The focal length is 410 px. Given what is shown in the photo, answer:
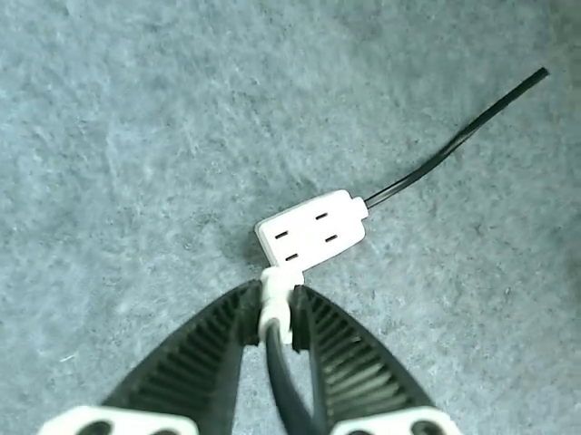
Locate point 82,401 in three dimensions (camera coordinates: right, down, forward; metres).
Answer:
(-0.102, 0.085, 0.191)

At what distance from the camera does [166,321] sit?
200mm

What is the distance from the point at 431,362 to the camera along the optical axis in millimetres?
236

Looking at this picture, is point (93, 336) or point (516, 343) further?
point (516, 343)

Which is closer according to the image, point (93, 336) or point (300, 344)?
point (300, 344)

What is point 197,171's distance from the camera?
0.666 ft

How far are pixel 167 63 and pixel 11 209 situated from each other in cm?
9.7

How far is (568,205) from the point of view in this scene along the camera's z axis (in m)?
0.261

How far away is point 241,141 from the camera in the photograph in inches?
8.16

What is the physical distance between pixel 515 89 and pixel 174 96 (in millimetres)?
185

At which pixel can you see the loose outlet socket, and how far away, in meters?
[313, 228], 0.198 meters

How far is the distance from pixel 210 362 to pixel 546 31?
283 millimetres

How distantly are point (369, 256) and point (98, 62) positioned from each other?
16.6 centimetres

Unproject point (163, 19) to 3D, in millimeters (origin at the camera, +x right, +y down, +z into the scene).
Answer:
(-66, -96, 199)

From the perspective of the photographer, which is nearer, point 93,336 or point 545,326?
point 93,336

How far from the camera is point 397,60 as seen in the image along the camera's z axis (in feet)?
0.756

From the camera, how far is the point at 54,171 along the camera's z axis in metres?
0.187

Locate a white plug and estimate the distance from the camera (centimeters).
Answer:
(277, 322), 11.5 centimeters

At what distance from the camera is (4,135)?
18.2 cm
